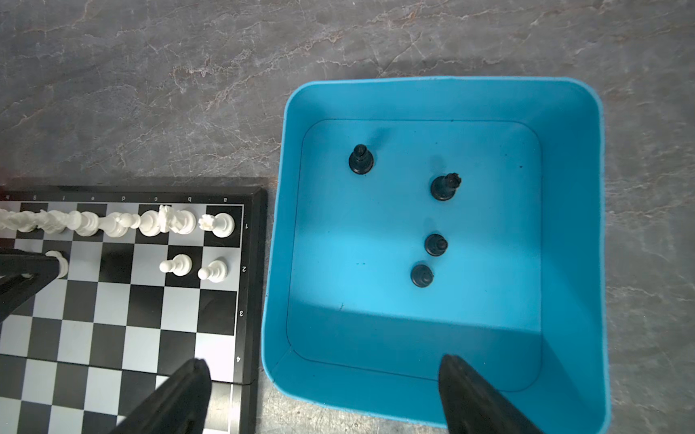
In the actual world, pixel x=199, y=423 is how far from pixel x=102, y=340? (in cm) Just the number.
19.9

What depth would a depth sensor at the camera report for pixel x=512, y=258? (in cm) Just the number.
20.8

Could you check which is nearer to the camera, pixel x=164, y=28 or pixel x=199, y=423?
pixel x=199, y=423

